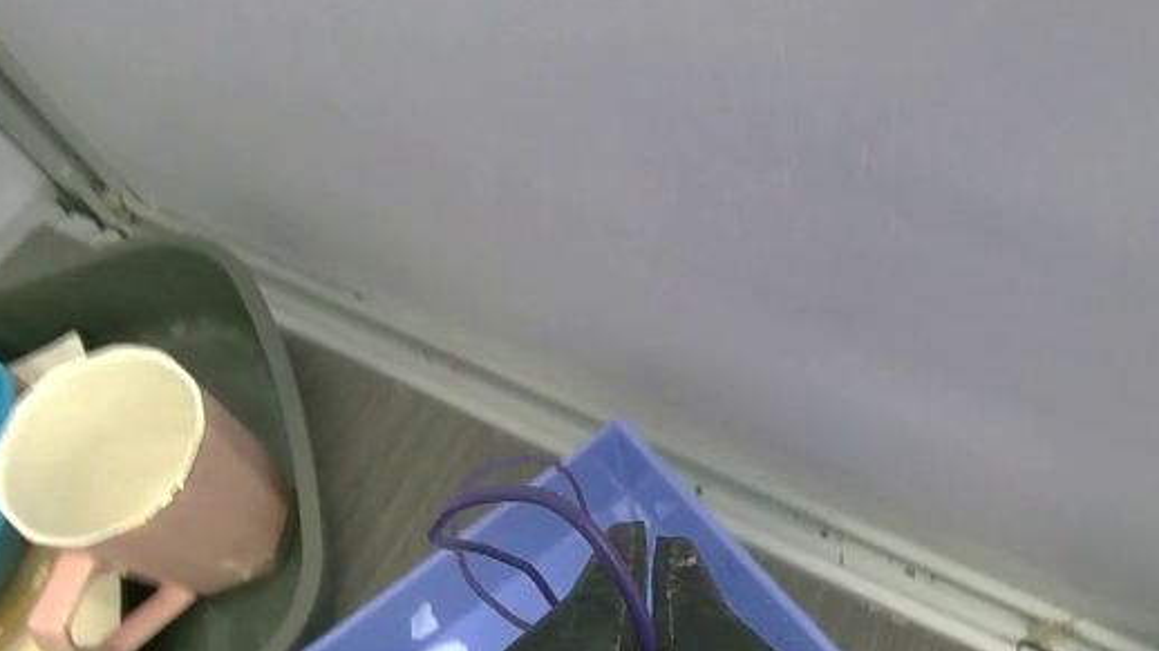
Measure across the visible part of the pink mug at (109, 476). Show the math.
Real size ≈ 11.2 cm
Opposite edges: (48, 375), (187, 607)
Apparent size = √((187 − 48)² + (607 − 375)²) = 270 px
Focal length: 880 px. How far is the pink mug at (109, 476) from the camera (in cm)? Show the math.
Distance from the camera = focal length × real size ÷ apparent size = 880 × 11.2 ÷ 270 = 36.5 cm
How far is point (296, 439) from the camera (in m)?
0.384
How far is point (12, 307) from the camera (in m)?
0.438
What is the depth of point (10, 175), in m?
0.537
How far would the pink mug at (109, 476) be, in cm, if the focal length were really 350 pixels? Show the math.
Distance from the camera = focal length × real size ÷ apparent size = 350 × 11.2 ÷ 270 = 14.5 cm
